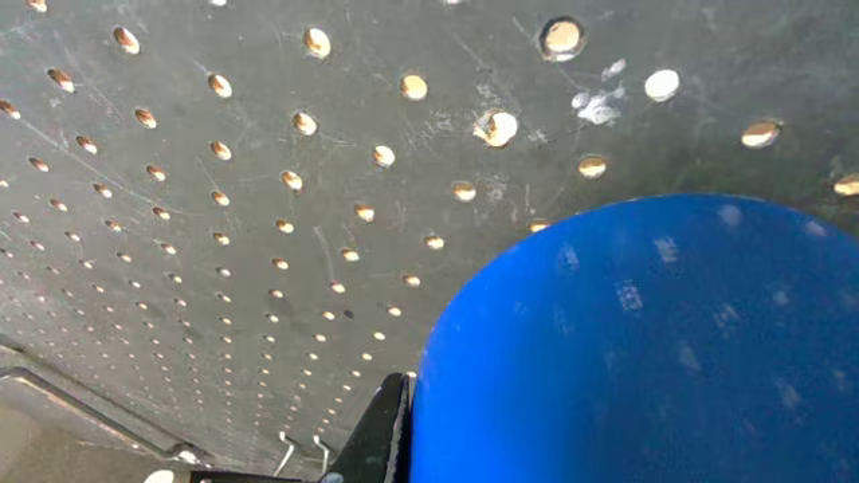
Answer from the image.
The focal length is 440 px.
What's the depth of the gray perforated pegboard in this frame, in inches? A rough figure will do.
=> 5
